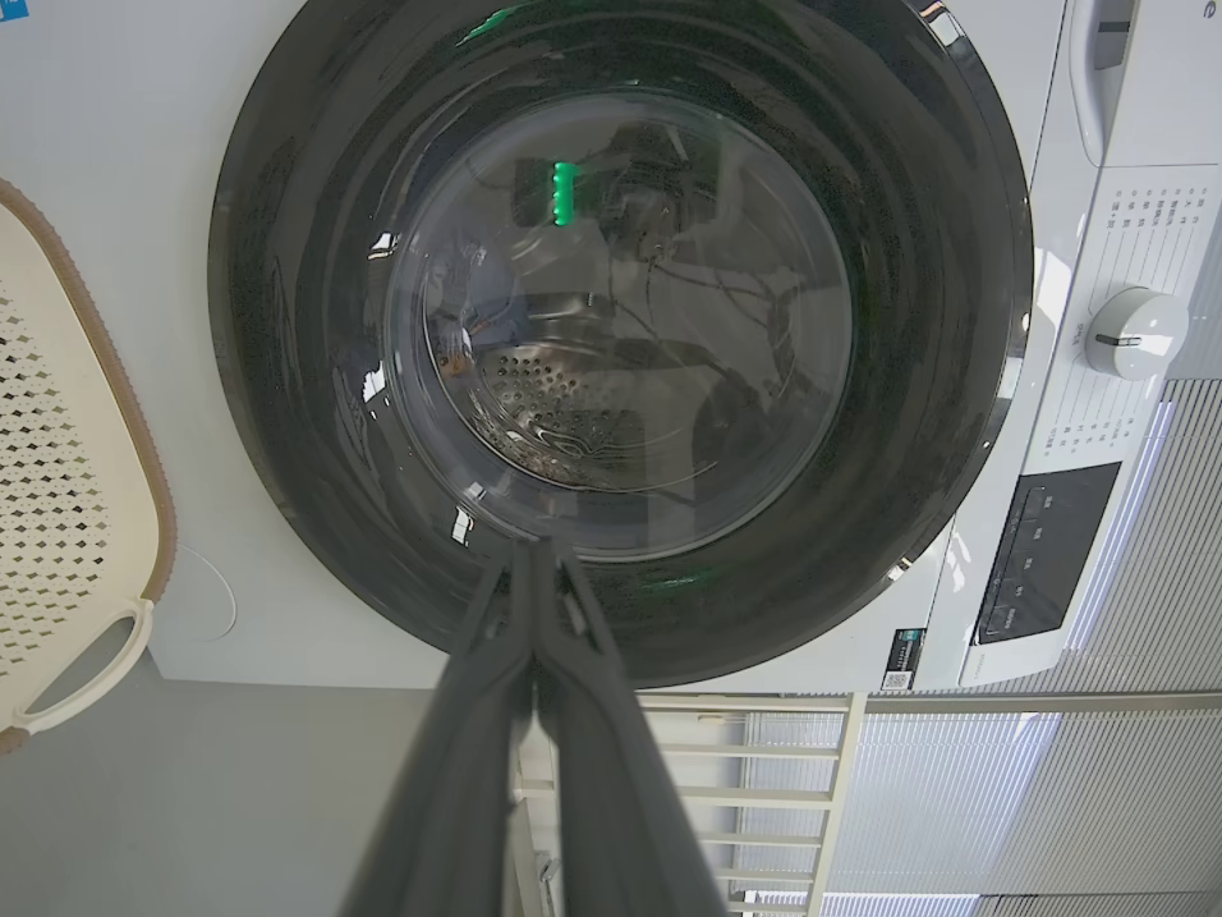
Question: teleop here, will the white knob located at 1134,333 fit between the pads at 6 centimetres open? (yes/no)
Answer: yes

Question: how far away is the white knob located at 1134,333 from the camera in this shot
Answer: roughly 320 millimetres

